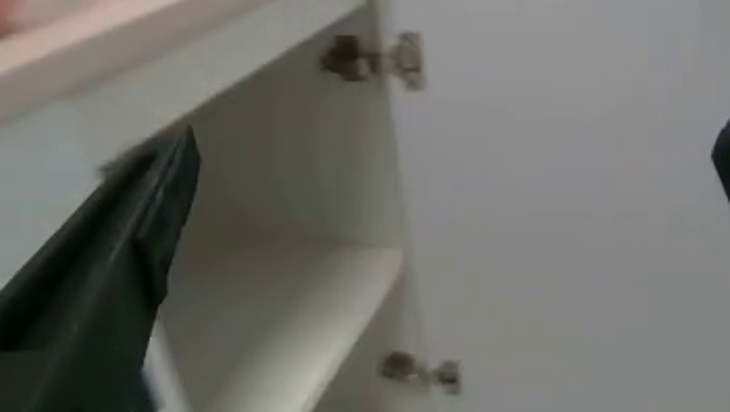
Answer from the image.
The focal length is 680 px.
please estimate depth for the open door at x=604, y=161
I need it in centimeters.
68.3 centimeters
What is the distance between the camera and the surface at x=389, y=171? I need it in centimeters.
73.8 centimeters
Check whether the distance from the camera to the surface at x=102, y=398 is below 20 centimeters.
yes
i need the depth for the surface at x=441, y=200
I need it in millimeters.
741 millimeters
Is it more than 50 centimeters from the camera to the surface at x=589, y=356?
yes
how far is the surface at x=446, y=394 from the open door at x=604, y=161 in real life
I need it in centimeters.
37.6 centimeters
